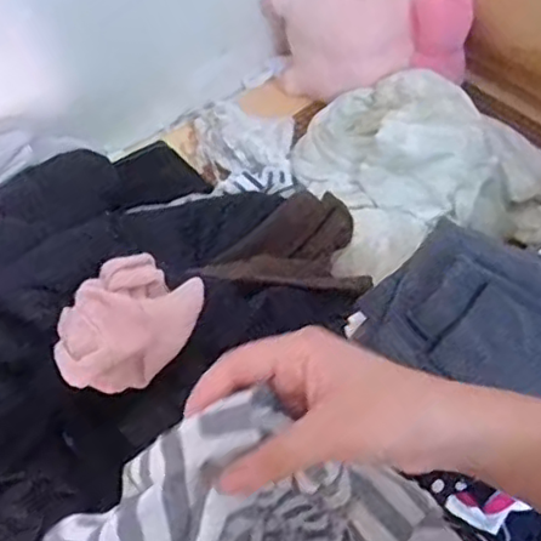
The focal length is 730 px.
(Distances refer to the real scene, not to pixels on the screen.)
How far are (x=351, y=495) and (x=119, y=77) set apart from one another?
144.6 centimetres

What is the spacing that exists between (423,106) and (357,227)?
325 mm

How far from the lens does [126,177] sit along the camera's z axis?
130.8cm

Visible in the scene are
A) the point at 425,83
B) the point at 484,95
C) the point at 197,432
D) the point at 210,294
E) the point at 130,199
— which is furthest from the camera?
the point at 484,95

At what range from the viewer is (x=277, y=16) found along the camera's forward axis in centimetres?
160.7

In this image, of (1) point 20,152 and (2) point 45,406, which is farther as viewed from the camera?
(1) point 20,152

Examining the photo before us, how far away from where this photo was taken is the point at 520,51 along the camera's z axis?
1531 mm

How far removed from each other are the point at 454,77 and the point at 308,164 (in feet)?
1.271

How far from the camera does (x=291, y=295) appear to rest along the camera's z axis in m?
1.014

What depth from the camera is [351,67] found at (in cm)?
157.9

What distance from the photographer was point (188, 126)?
1573mm

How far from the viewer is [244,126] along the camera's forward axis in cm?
151.3

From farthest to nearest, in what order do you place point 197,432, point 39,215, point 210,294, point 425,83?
point 425,83 > point 39,215 > point 210,294 > point 197,432

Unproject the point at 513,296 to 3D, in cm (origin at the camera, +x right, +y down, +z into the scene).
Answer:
(26.7, 2.9, 79.4)

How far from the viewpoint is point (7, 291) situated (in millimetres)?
1071

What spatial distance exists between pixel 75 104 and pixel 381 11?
689 millimetres

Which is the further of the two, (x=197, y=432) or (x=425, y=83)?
(x=425, y=83)

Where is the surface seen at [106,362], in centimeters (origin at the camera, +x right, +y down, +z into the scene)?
(-20.5, 11.5, 92.2)

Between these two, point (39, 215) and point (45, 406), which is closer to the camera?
point (45, 406)

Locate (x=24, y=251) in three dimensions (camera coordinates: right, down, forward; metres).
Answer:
(-0.365, -0.027, 1.114)

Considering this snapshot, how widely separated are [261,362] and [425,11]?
133.8 centimetres

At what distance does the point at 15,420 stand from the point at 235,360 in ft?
2.357

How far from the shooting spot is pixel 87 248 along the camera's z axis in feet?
3.856
